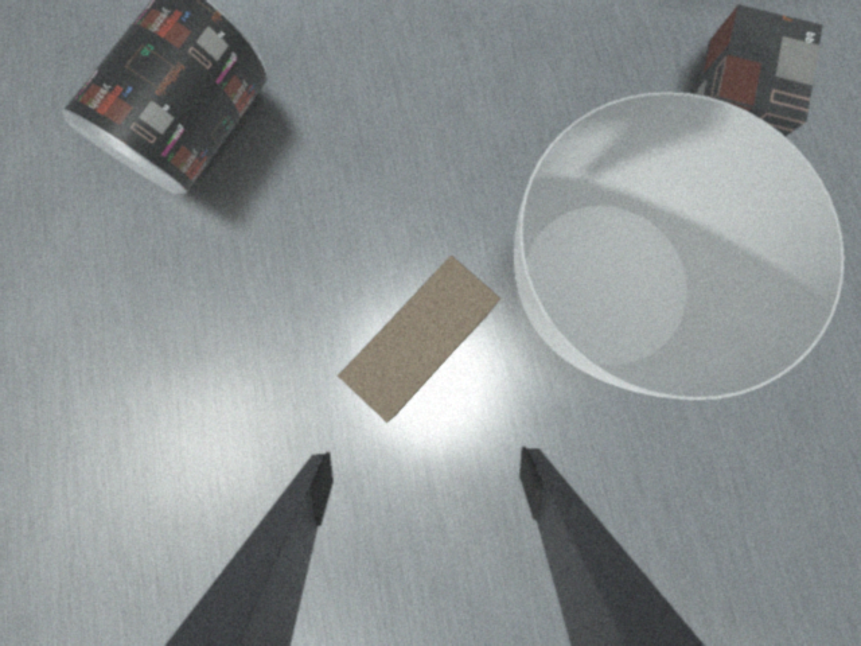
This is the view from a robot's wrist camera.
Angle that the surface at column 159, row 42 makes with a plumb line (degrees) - 78 degrees
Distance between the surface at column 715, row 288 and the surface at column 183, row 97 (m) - 0.354 metres
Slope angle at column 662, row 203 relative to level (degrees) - 72 degrees
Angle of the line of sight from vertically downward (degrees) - 9 degrees
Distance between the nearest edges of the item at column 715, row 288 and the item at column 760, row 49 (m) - 0.075 metres
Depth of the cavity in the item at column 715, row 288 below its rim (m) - 0.088 metres
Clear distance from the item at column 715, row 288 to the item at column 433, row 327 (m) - 0.011 metres
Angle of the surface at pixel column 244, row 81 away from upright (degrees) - 3 degrees
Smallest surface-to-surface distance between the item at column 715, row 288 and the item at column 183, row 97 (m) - 0.205 metres
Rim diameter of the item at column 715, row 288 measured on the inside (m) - 0.152 metres
